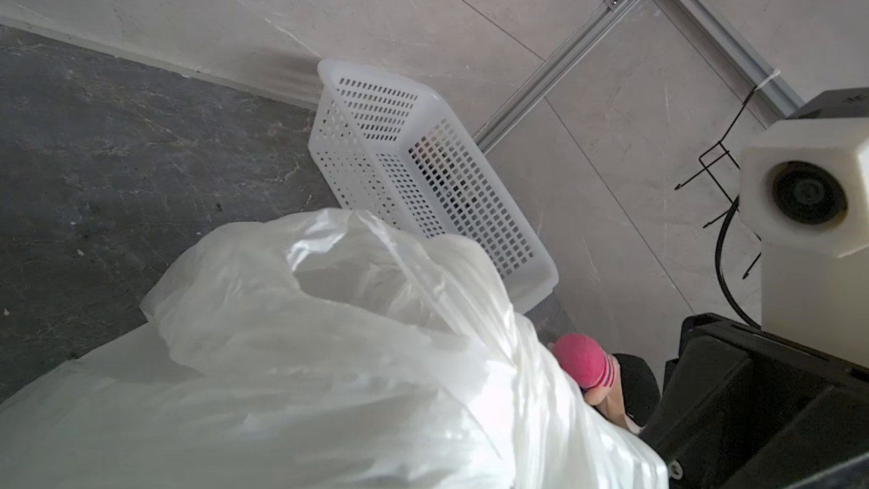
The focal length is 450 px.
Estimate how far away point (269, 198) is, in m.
0.48
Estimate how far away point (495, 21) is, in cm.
75.9
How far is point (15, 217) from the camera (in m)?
0.31
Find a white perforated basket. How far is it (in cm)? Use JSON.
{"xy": [416, 177], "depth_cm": 71.5}
